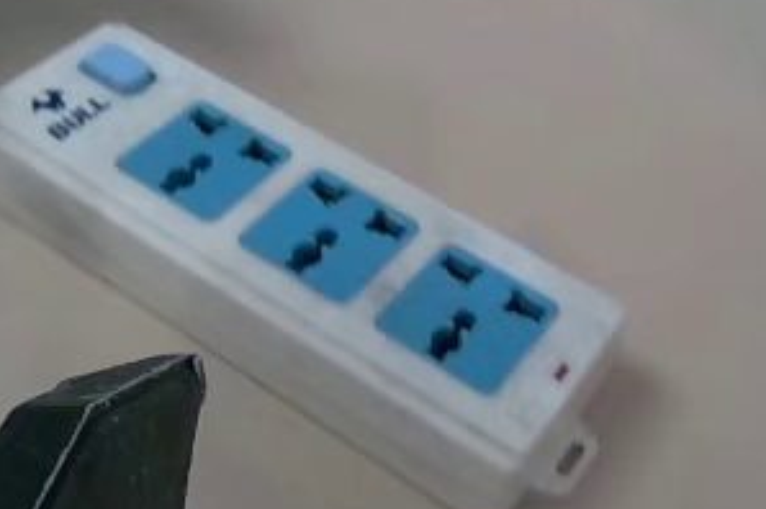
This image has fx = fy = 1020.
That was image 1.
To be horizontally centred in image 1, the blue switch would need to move right.
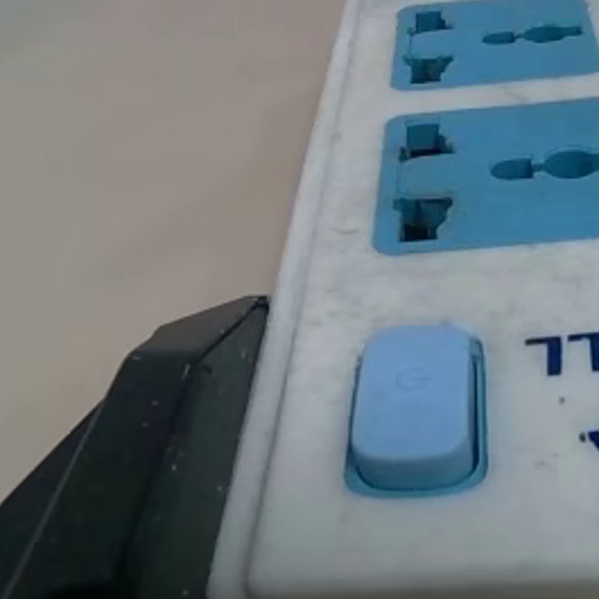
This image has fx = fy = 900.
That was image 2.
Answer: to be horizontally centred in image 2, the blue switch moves left.
